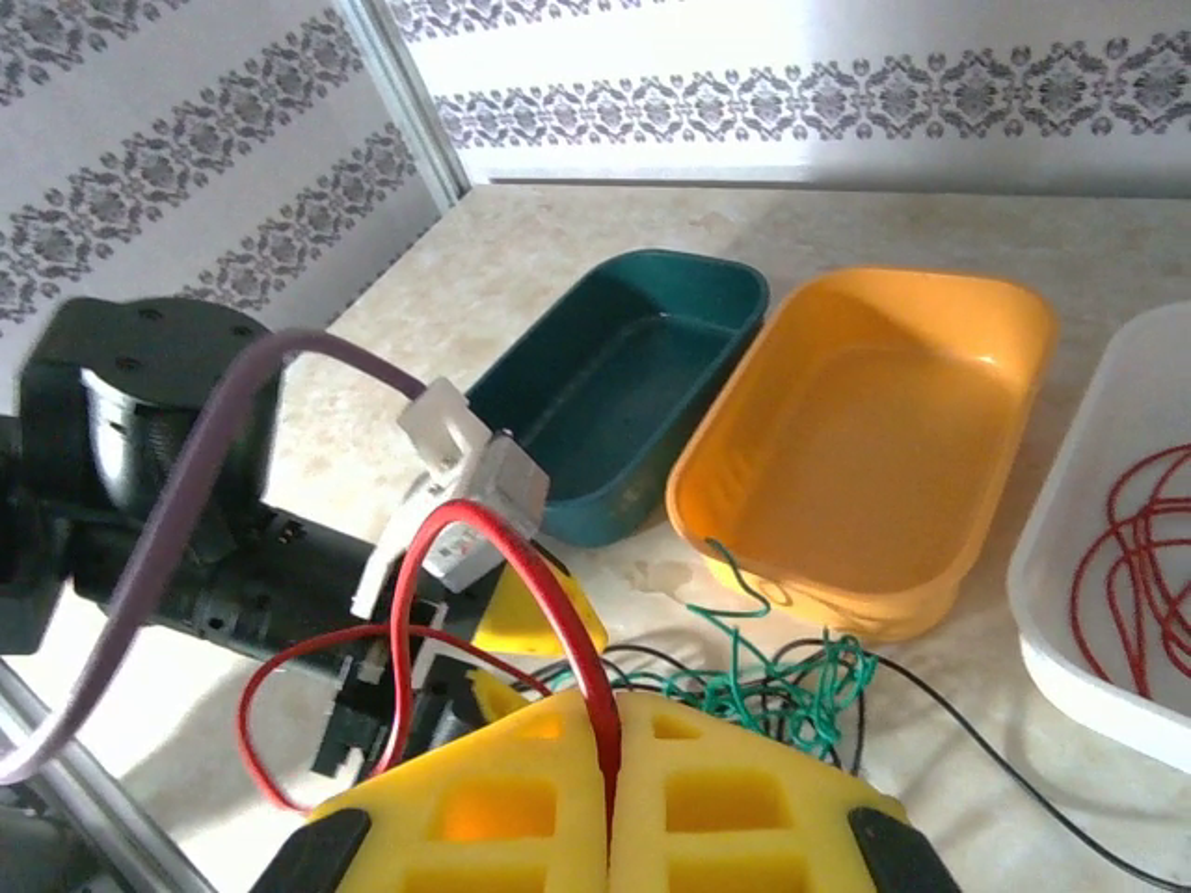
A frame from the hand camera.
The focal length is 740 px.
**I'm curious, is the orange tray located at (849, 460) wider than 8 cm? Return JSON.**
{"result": true}

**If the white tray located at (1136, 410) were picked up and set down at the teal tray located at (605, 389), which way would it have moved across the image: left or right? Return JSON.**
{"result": "left"}

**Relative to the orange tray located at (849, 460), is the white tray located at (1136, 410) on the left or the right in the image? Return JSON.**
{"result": "right"}

